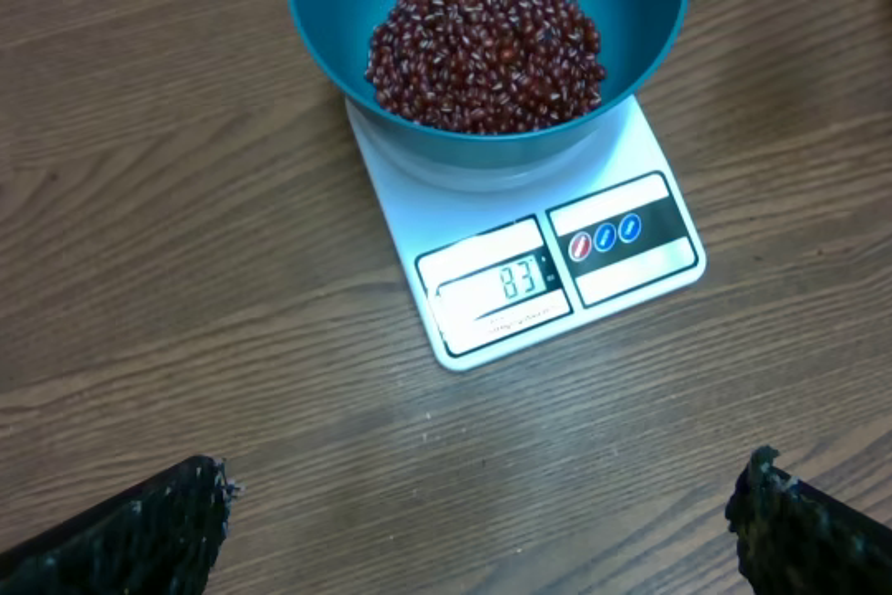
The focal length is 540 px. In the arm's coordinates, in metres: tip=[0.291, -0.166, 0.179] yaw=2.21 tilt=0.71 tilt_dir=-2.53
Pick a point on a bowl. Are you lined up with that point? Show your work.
Bowl: pixel (651, 40)
Going straight down, the gripper lands at: (477, 456)
Gap right in the image ≈ 0.073 m
Gap up in the image ≈ 0.175 m
Image right, in the arm's axes = (cos(yaw), sin(yaw)) = (cos(2.21), sin(2.21)) = (-0.597, 0.803)
Image up, in the arm's axes = (-sin(yaw), cos(yaw)) = (-0.803, -0.597)
Move = gap right · image right + gap up · image up = 0.073 · (-0.597, 0.803) + 0.175 · (-0.803, -0.597) = (-0.184, -0.046) m
Goal = tip + move = (0.291, -0.166) + (-0.184, -0.046) = (0.107, -0.212) m
Length of the move = √((-0.184)² + (-0.046)²) = 0.190 m
Lined up (within 0.02 m)? 0.190 ≥ 0.02, so no
